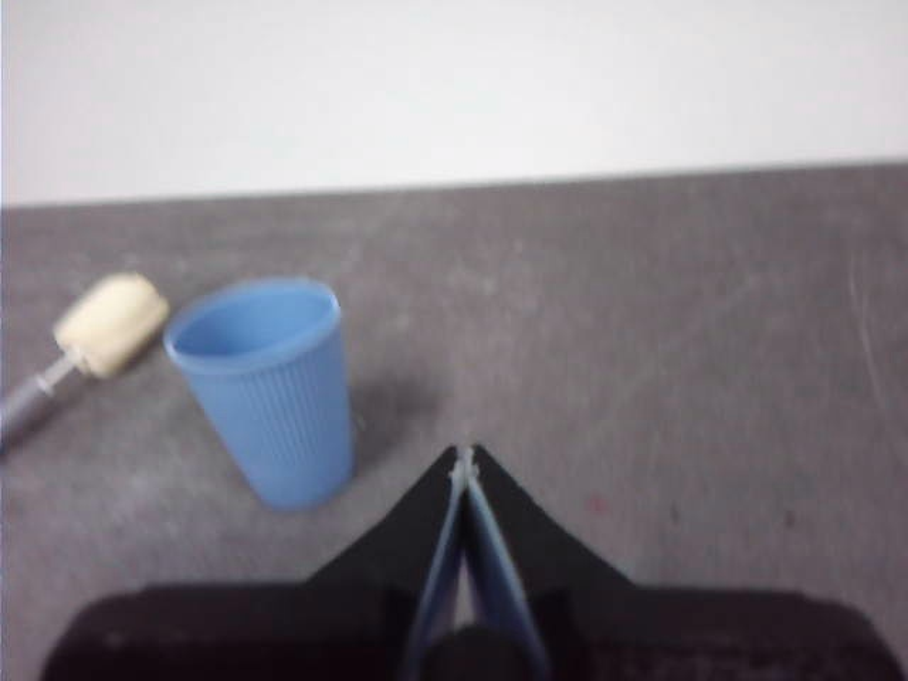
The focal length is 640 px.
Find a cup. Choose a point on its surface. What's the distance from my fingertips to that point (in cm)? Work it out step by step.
Where the fingertips would meet: pixel (464, 461), depth ≈ 13.4 cm
Cup: pixel (250, 376), depth ≈ 28.2 cm
Ahead = object depth - fingertip depth = 28.2 - 13.4 = 14.8 cm
Right of the fingertips ≈ -9.4 cm
Down from the fingertips ≈ -0.9 cm
Straight-line distance = √(ahead² + right² + down²) = √(14.8² + (-9.4)² + (-0.9)²) = 17.6 cm
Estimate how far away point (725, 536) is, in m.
0.307
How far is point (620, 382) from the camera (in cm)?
41.6
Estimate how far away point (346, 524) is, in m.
0.338
